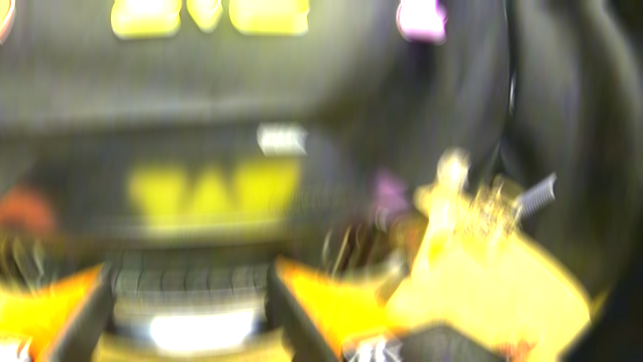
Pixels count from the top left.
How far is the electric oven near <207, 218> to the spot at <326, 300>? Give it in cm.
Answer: approx. 9.4 cm
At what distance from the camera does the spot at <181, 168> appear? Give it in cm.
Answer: approx. 24.2 cm
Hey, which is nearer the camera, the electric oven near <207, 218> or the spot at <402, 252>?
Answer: the electric oven near <207, 218>
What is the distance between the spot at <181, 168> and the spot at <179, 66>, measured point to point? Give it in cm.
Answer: approx. 28.0 cm
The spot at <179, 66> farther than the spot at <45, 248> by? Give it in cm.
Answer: approx. 29.5 cm
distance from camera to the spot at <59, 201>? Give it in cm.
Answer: approx. 16.3 cm
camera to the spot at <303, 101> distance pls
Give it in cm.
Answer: approx. 54.7 cm
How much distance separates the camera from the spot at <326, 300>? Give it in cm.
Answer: approx. 12.6 cm
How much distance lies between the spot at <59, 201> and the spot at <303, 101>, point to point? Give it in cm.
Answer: approx. 44.7 cm
